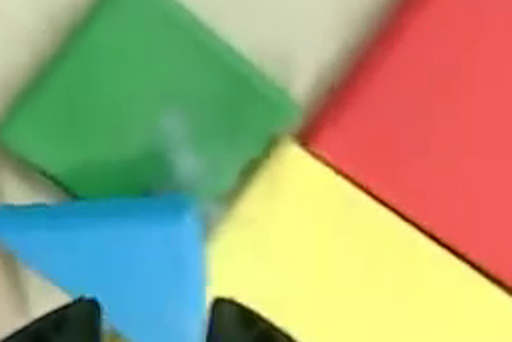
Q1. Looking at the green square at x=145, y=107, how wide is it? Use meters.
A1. 0.036

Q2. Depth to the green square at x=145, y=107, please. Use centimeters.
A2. 14.4

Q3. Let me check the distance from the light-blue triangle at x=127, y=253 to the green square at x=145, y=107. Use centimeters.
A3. 2.4

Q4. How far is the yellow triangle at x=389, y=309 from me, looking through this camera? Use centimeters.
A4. 15.5

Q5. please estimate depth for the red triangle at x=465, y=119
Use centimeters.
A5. 14.7

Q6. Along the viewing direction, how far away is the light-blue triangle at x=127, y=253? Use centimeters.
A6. 14.3

